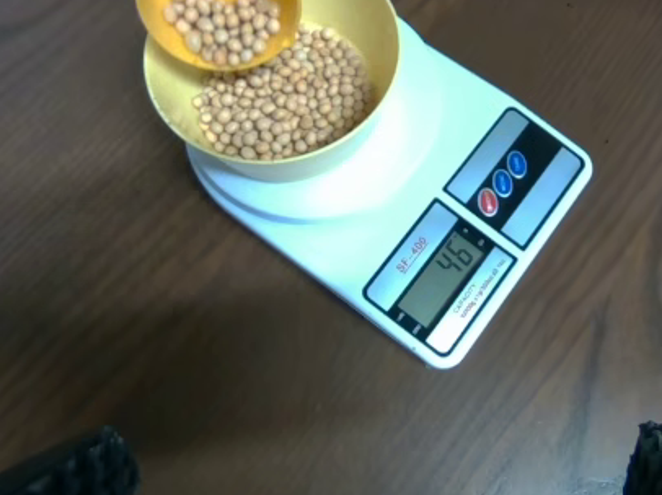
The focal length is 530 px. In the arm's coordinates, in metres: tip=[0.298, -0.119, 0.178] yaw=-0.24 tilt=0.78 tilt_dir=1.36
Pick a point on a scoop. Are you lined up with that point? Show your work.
Scoop: at (220, 23)
Going straight down, the gripper lands at: (390, 455)
Offset right in the picture ≈ -0.085 m
Offset up in the picture ≈ 0.200 m
Picture right, in the arm's axes = (cos(yaw), sin(yaw)) = (cos(-0.24), sin(-0.24)) = (0.971, -0.238)
Picture up, in the arm's axes = (-sin(yaw), cos(yaw)) = (0.238, 0.971)
Move = offset right · picture right + offset up · picture up = -0.085 · (0.971, -0.238) + 0.200 · (0.238, 0.971) = (-0.035, 0.214) m
Target = tip + move = (0.298, -0.119) + (-0.035, 0.214) = (0.263, 0.095) m
Distance to move = √((-0.035)² + 0.214²) = 0.217 m
Lined up (within 0.02 m)? 0.217 ≥ 0.02, so no
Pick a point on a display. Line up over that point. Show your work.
Display: at (447, 272)
Going straight down, the gripper lands at: (390, 455)
Offset right in the picture ≈ 0.029 m
Offset up in the picture ≈ 0.093 m
Picture right, in the arm's axes = (cos(yaw), sin(yaw)) = (cos(-0.24), sin(-0.24)) = (0.971, -0.238)
Picture up, in the arm's axes = (-sin(yaw), cos(yaw)) = (0.238, 0.971)
Move = offset right · picture right + offset up · picture up = 0.029 · (0.971, -0.238) + 0.093 · (0.238, 0.971) = (0.050, 0.083) m
Target = tip + move = (0.298, -0.119) + (0.050, 0.083) = (0.348, -0.036) m
Distance to move = √(0.050² + 0.083²) = 0.097 m
Lined up before the move (within 0.02 m)? 0.097 ≥ 0.02, so no
